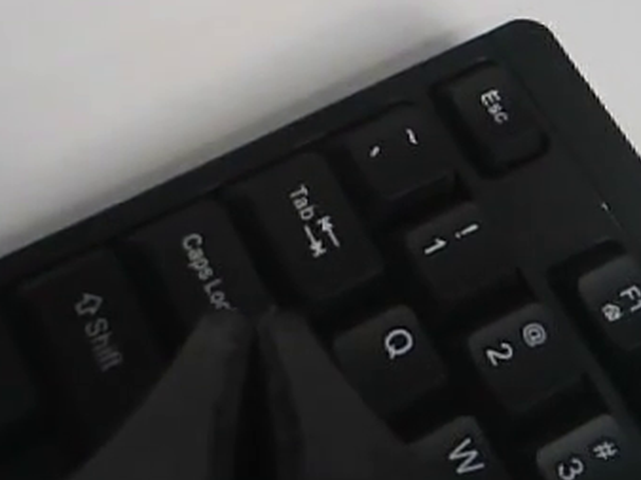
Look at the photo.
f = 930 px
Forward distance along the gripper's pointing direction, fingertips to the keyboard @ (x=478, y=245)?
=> 36mm or so.
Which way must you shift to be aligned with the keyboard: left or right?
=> Right, as far as I can tell.
